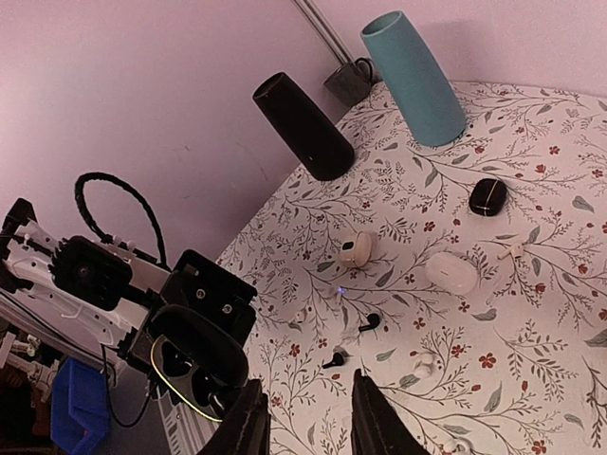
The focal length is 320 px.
the black cylinder @ x=302, y=125 physical width - 83 mm
further back: the small black case @ x=487, y=198 or the teal vase @ x=415, y=81 - the teal vase
the small black case @ x=487, y=198 ↔ the black earbud @ x=374, y=319 distance - 203 mm
depth of the black earbud @ x=374, y=319 - 371 mm
depth to the black cylinder @ x=302, y=125 - 537 mm
